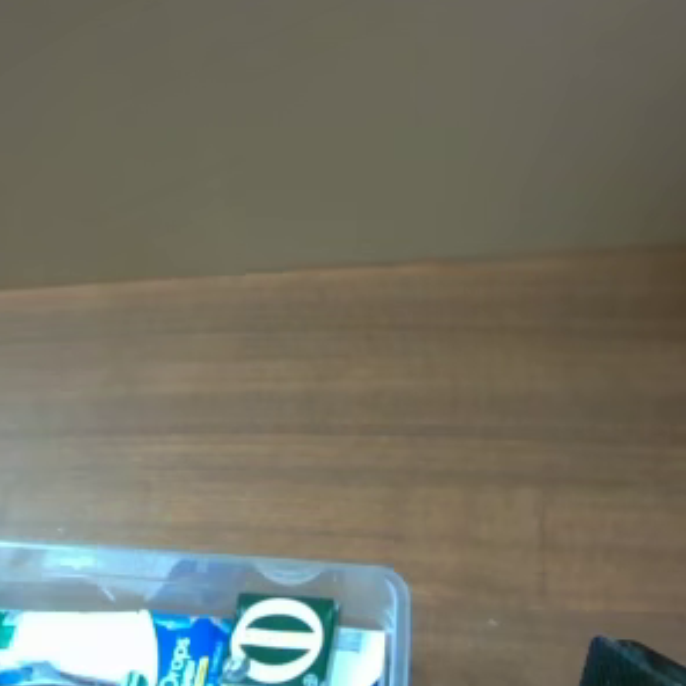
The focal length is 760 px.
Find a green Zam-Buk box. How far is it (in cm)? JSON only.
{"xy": [279, 663], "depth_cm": 43.8}
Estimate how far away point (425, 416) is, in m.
0.64
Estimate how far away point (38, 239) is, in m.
0.84
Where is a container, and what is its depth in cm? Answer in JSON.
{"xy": [156, 580], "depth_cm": 49.9}
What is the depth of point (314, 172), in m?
0.72
